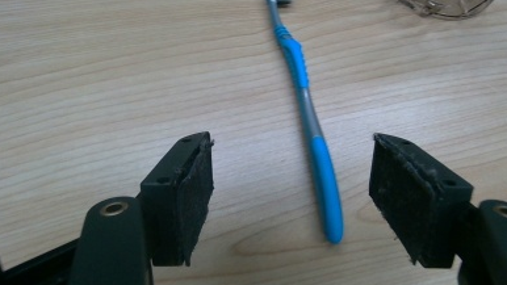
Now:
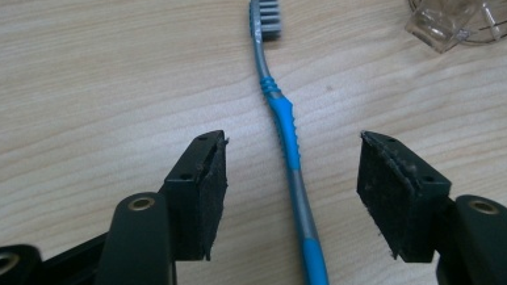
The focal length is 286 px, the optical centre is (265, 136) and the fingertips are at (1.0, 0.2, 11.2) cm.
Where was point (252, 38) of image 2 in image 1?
[268, 2]
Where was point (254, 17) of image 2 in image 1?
out of view
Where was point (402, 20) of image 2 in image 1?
[389, 0]
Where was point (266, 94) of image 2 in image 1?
[280, 37]
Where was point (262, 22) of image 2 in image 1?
out of view
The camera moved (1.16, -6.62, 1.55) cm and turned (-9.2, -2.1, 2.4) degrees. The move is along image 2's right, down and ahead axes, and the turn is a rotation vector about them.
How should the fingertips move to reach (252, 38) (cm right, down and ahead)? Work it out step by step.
Same point in image 1: (268, 2)
Lens distortion: small
Without the rotation = (268, 2) rotated by (9.2, 2.1, -2.4) degrees = (272, -59)
Disparity in y = -59 − 38 = -97 px
Pixels from centre = -59 − 136 = -195 px
Depth = (focal length × move down − pixels from centre × move ahead) ÷ disparity = (286 × (-6.62) − (-195) × 1.55) ÷ (-97) = (-1893.32 − (-302.25)) ÷ (-97) = -1591.07 ÷ (-97) = 16.4 cm
Right of the camera = (x − centre x) × depth ÷ focal length = (252 − 265) × 16.4 ÷ 286 = -0.7 cm
Down from the camera = (y − centre y) × depth ÷ focal length = (38 − 136) × 16.4 ÷ 286 = -5.6 cm
From the fingertips = (right, down, depth) − fingertips = (-0.7, -5.6, 16.4) − (1.0, 0.2, 11.2) = (-1.7, -5.8, 5.2) cm
If I closed now, would that point be between the fingertips? no
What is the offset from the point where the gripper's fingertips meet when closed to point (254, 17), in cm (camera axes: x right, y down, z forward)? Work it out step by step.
Same point in image 1: out of view, so can't triangulate
Estimated depth ≈ 15.8 cm
Right of the camera = (x − centre x) × depth ÷ focal length = (254 − 265) × 15.8 ÷ 286 = -0.6 cm
Down from the camera = (y − centre y) × depth ÷ focal length = (17 − 136) × 15.8 ÷ 286 = -6.6 cm
From the fingertips = (right, down, depth) − fingertips = (-0.6, -6.6, 15.8) − (1.0, 0.2, 11.2) = (-1.6, -6.8, 4.6) cm
If I closed now, would that point be between the fingertips? no
